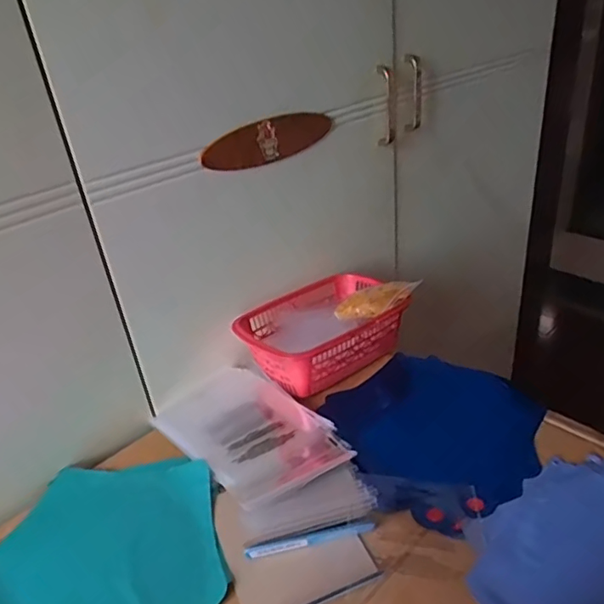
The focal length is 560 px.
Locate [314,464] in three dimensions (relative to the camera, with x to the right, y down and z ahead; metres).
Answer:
(0.013, 0.164, 0.560)

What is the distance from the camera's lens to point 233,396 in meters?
0.70

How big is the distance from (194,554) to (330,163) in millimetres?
570

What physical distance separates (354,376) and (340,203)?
0.31m

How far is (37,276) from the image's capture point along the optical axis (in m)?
0.66

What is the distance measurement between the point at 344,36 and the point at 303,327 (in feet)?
1.28

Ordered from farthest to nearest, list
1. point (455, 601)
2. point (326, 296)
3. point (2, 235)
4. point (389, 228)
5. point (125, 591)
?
point (389, 228)
point (326, 296)
point (2, 235)
point (125, 591)
point (455, 601)

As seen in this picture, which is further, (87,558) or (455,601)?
(87,558)

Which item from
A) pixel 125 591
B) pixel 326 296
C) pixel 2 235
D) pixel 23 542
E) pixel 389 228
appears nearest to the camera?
pixel 125 591

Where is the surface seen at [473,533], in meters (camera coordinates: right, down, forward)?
(0.154, 0.207, 0.485)

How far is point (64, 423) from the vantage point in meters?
0.66

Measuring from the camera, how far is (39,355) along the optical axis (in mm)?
663

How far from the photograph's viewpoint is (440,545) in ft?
1.53

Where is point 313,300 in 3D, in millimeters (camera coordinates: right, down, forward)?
(18, -2, 818)

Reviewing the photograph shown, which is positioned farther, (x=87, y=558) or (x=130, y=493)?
(x=130, y=493)

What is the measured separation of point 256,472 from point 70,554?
0.18 metres

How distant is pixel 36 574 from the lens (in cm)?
50.1

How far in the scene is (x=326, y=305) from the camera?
0.83m

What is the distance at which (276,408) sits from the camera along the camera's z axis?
2.197ft

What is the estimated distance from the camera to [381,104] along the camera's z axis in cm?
76.2

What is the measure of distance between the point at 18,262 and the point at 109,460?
0.26 meters

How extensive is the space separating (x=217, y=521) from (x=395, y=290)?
36.6 centimetres

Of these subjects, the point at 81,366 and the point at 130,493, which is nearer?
the point at 130,493
